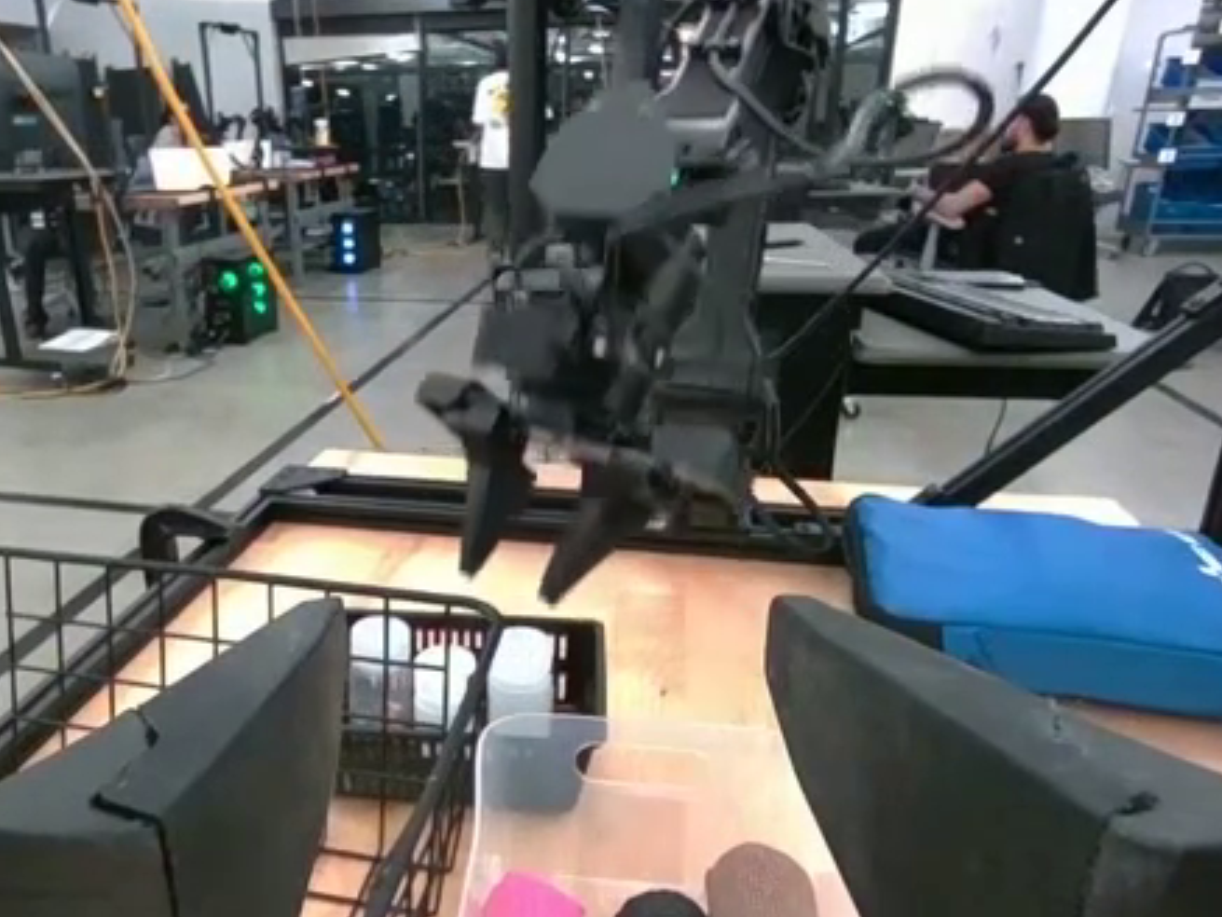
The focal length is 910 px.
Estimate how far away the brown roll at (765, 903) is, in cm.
32.3
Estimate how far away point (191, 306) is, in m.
4.76
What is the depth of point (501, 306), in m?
0.41
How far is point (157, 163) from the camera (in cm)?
450.2
